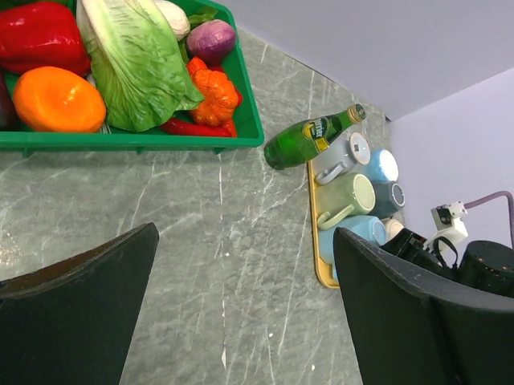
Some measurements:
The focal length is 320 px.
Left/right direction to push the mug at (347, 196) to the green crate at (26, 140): left.
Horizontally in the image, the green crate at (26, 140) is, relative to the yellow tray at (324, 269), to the left.
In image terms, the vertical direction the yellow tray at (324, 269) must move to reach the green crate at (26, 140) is up.
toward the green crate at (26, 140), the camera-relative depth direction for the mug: closer
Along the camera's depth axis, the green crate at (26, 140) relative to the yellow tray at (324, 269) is closer.
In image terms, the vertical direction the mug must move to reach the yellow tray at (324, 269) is down.
